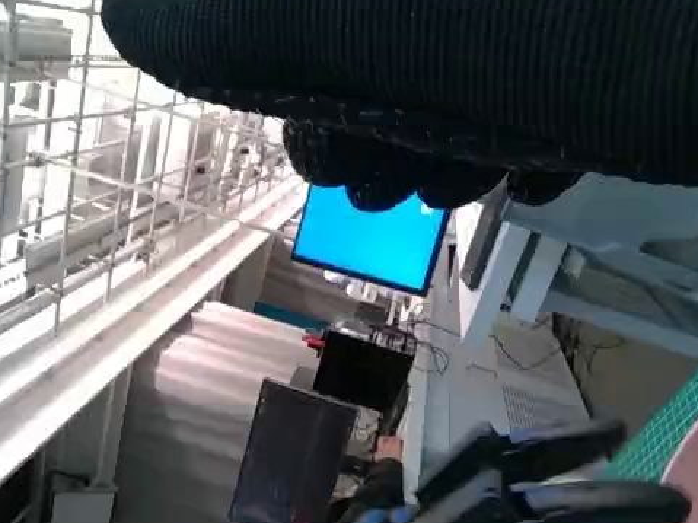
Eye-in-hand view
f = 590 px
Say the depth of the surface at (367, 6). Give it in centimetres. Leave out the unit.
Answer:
7.0
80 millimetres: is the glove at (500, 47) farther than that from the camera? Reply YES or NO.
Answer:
NO
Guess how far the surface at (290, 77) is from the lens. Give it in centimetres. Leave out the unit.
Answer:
7.7
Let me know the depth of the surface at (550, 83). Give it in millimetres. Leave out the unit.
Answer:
65
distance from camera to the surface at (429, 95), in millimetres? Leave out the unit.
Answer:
70
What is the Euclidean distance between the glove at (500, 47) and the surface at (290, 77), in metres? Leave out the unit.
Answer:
0.027
